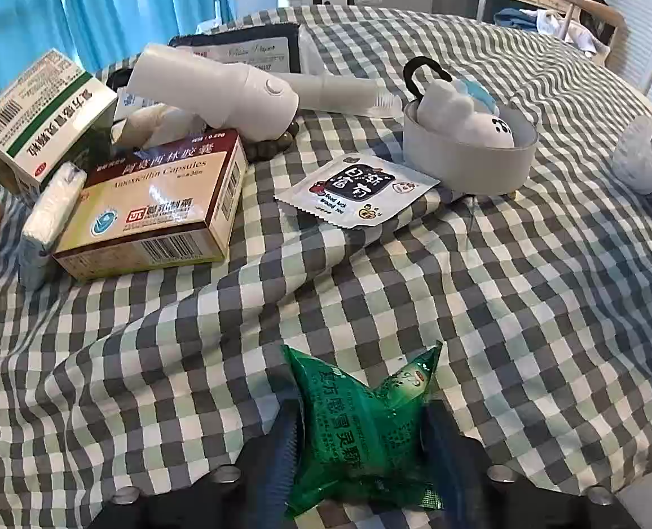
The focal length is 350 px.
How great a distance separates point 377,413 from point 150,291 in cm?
11.2

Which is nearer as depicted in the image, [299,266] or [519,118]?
[299,266]

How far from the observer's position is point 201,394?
0.379 ft

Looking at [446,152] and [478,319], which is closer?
[478,319]

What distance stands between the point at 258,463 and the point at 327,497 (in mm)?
35

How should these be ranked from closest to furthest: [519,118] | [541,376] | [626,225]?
[541,376], [626,225], [519,118]

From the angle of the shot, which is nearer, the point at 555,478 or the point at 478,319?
the point at 555,478

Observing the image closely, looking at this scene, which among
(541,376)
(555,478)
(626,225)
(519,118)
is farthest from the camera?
(519,118)

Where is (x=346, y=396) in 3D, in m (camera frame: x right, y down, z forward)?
(0.006, 0.040, 0.099)

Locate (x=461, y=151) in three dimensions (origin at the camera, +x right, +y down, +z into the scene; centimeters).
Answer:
(6.9, -6.2, 16.7)

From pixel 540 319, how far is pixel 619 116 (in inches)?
11.80

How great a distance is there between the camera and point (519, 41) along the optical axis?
29.9cm

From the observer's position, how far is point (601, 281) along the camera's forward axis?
0.132m

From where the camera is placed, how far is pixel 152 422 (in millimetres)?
109

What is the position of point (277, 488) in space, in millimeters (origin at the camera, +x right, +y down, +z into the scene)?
(-13, 52, 70)

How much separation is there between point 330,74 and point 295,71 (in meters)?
0.032

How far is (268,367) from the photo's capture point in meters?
0.120

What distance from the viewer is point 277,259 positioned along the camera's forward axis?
14.3cm

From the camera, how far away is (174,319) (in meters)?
0.126

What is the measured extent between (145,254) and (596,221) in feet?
0.784

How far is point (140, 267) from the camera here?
149 mm

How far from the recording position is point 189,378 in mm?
118

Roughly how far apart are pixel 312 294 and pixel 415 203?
0.068 meters
